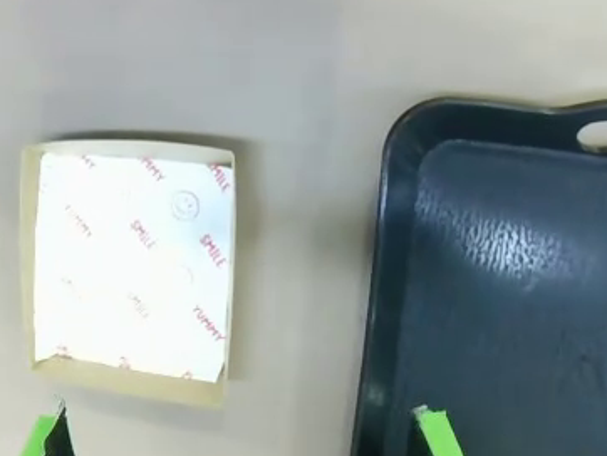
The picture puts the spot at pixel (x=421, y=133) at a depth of 30.6 cm.
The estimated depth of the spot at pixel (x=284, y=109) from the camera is 33.2 cm.
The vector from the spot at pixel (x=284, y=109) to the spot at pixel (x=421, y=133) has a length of 7.7 cm.
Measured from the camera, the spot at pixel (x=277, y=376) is 35.6 cm away.
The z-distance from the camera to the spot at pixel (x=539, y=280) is 31.9 cm.
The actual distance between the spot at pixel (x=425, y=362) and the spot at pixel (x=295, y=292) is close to 8.4 cm.
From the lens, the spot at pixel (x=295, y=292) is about 34.6 cm away.
